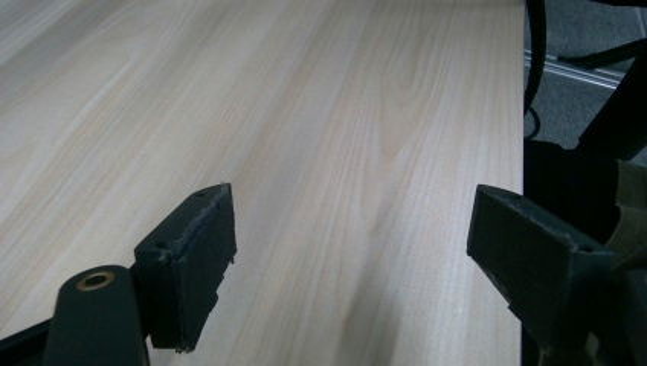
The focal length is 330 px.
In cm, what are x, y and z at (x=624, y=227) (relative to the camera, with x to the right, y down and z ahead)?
(19.6, 2.9, 21.4)

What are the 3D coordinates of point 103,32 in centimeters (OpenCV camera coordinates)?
(-13.8, -9.4, 20.5)

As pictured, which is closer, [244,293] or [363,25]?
[244,293]

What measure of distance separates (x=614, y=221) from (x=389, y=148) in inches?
7.32

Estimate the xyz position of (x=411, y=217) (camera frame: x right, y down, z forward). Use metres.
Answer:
(0.042, 0.016, 0.157)

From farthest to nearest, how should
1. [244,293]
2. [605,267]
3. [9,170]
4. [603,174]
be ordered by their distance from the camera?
[603,174], [9,170], [244,293], [605,267]

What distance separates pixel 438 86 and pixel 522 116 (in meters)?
0.051

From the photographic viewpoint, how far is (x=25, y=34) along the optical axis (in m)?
0.201

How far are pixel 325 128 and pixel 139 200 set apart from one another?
0.321ft

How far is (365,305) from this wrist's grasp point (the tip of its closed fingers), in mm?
50

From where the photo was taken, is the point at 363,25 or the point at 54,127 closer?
the point at 54,127

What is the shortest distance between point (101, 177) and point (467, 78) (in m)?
0.211

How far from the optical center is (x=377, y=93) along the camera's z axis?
0.638 ft

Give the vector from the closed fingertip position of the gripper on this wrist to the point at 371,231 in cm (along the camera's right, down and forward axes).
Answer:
(1.2, 1.5, 3.9)

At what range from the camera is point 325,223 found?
0.153 meters

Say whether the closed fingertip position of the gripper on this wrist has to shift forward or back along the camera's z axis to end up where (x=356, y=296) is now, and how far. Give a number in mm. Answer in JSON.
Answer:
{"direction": "forward", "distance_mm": 25}

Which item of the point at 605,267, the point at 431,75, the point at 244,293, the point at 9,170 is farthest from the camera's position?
the point at 431,75

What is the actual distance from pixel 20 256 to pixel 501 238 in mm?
181

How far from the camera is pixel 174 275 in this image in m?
0.064

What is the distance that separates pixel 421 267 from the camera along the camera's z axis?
0.479 ft

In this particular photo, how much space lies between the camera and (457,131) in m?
0.184

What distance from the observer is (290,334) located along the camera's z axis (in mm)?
130

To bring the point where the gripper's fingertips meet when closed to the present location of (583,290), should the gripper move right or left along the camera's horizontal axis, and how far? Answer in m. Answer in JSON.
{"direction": "right", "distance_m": 0.042}

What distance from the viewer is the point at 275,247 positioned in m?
0.146

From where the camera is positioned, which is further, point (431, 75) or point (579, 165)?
point (579, 165)

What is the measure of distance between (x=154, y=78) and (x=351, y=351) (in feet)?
0.580

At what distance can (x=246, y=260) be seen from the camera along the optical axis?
14.3 centimetres
